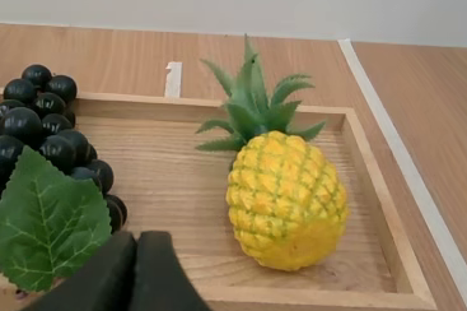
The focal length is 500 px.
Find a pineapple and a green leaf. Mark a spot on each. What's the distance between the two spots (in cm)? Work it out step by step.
Pineapple: pixel (285, 191), depth: about 22.2 cm
Green leaf: pixel (47, 221), depth: about 21.8 cm
Gap across the image: about 10.7 cm
Depth gap = 22.2 - 21.8 = 0.4 cm
Distance = sqrt(gap across the image^2 + depth gap^2) = sqrt(10.7^2 + 0.4^2) = 10.7 cm
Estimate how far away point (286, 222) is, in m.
0.219
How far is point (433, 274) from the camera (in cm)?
26.7
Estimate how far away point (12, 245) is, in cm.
20.7
